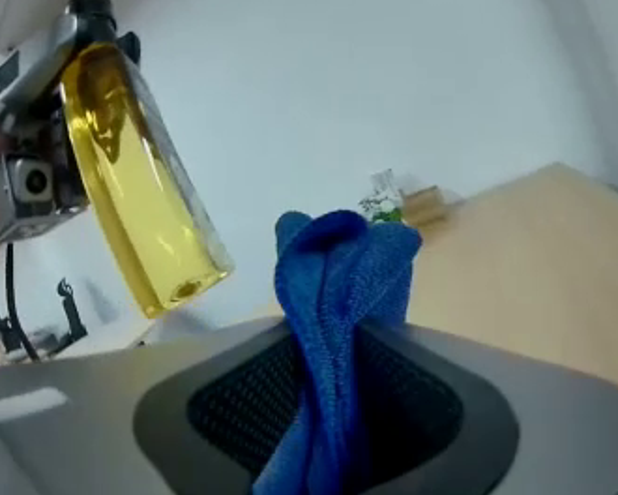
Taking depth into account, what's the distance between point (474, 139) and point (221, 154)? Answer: 98.5 cm
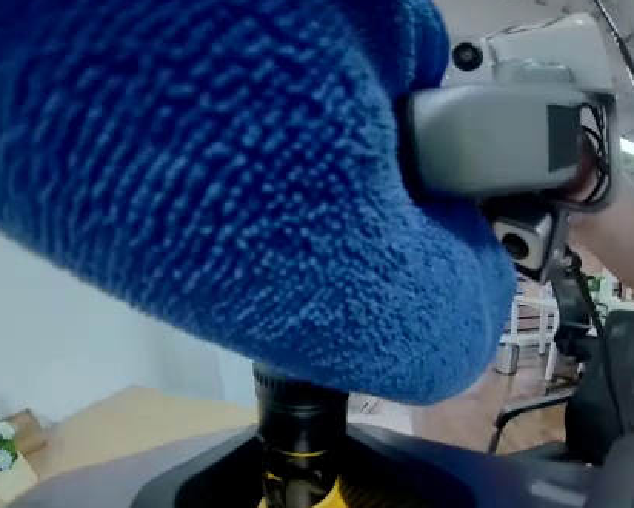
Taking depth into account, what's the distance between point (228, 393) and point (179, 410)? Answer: 48.4 cm
